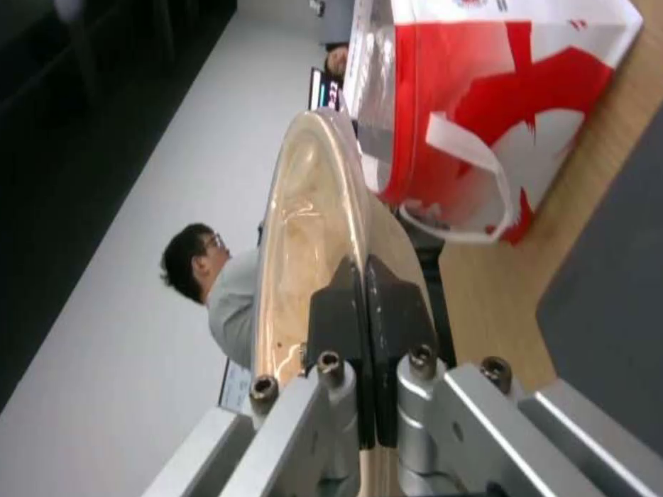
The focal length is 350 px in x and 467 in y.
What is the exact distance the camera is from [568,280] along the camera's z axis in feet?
1.46

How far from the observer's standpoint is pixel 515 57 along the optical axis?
369 millimetres

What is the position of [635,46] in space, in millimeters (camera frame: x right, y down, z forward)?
(337, -168, 381)

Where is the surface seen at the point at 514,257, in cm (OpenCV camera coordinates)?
(30.8, 1.1, 57.6)

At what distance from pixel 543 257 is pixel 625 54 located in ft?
0.69

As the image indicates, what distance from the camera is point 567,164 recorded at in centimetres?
46.9

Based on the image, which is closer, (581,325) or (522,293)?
(581,325)

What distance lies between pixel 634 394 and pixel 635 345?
0.04 m

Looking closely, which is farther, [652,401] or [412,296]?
[652,401]

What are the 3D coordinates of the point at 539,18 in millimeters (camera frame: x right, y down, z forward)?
(220, -182, 362)

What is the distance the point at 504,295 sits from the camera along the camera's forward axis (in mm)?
599

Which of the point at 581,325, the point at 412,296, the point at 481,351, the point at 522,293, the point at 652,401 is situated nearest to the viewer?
the point at 412,296

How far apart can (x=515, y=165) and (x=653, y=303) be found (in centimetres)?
18.1

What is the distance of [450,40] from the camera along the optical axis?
14.12 inches

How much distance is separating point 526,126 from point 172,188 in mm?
3473

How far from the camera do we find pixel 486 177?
405mm

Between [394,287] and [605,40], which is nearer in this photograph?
[394,287]

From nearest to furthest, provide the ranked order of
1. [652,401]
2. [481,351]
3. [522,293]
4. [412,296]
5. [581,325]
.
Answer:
[412,296] → [652,401] → [581,325] → [522,293] → [481,351]

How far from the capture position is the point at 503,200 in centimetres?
40.6

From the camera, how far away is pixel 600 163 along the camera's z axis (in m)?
0.41

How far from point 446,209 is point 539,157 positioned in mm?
131

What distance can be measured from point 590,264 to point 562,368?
107 millimetres

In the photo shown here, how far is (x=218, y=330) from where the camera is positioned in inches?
45.09
